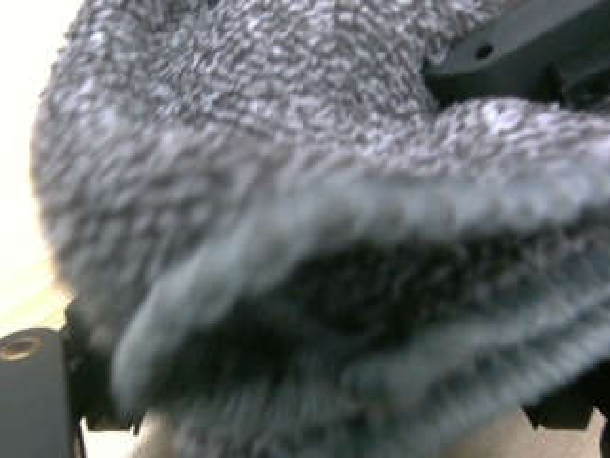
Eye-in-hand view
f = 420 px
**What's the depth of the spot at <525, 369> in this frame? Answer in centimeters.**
5.8 cm

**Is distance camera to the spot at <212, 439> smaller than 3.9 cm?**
no

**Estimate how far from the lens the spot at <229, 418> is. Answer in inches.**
2.3 in

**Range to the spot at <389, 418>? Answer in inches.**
2.4 in

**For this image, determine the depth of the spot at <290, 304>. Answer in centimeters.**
5.5 cm

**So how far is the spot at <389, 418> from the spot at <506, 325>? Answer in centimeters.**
2.1 cm

